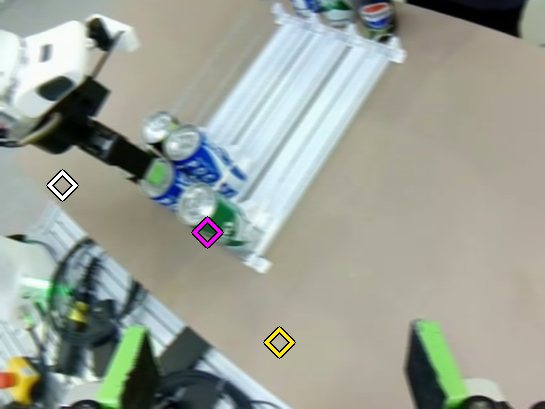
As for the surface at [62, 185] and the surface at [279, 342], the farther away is the surface at [62, 185].
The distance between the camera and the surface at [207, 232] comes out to 543 millimeters.
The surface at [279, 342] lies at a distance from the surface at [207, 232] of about 170 millimeters.
